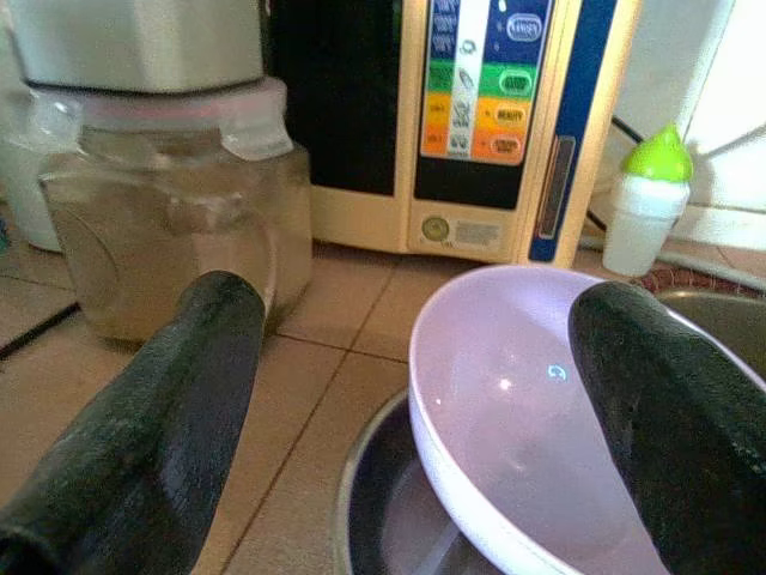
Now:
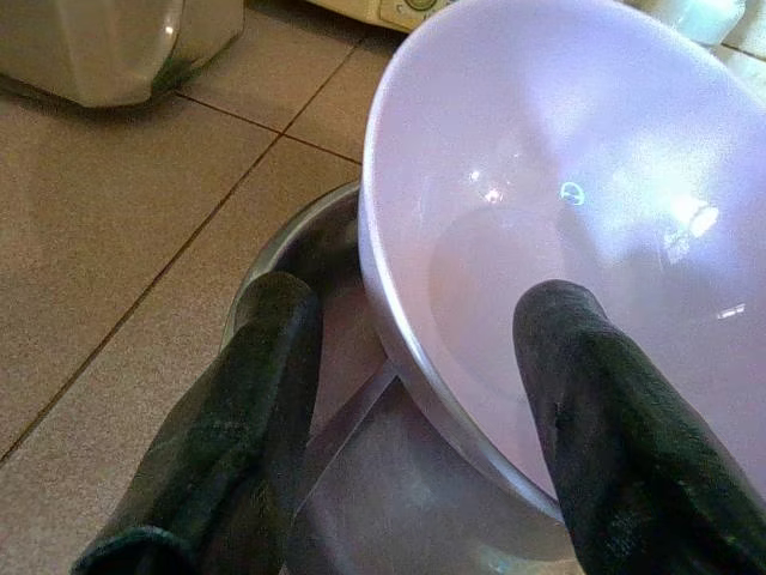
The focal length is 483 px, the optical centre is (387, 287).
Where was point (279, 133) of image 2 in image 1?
[346, 350]
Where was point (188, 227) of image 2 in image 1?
[291, 435]
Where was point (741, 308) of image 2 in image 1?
hidden
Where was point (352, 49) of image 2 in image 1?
[391, 271]
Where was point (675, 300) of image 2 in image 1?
hidden
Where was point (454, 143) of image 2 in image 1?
[470, 352]
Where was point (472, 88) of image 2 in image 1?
[475, 315]
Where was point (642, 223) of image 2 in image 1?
hidden
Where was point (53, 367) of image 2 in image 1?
[214, 556]
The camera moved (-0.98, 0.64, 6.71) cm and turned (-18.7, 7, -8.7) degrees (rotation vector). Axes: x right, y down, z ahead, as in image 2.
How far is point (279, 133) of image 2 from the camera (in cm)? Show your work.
In image 1: (346, 350)
Lens distortion: small
Without the rotation = (346, 350) rotated by (18.7, -7, 8.7) degrees = (287, 179)
Shift in y = 179 − 133 = 46 px
Pixels from centre = 179 − 287 = -108 px
Depth = (focal length × move down − pixels from centre × move ahead) / shift = (483 × 0.64 − (-108) × 6.71) / 46 = (309.12 − (-724.68)) / 46 = 1033.8 / 46 = 22.5 cm
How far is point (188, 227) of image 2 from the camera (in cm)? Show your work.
In image 1: (291, 435)
Lens distortion: small
Without the rotation = (291, 435) rotated by (18.7, -7, 8.7) degrees = (223, 255)
Shift in x = 223 − 188 = 35 px
Pixels from centre = 223 − 387 = -164 px
Depth = (focal length × move right − pixels from centre × move ahead) / shift = (483 × (-0.98) − (-164) × 6.71) / 35 = (-473.34 − (-1100.44)) / 35 = 627.1 / 35 = 17.9 cm
